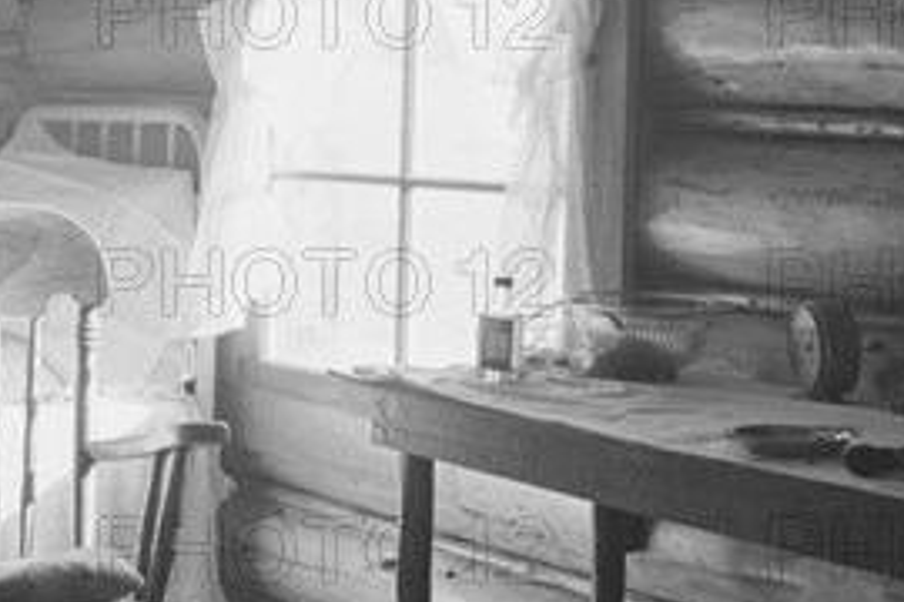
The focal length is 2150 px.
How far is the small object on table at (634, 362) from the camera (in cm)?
376.0
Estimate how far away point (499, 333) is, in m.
3.859
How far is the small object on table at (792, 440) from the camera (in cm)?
310.7
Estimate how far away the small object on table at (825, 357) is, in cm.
350.2
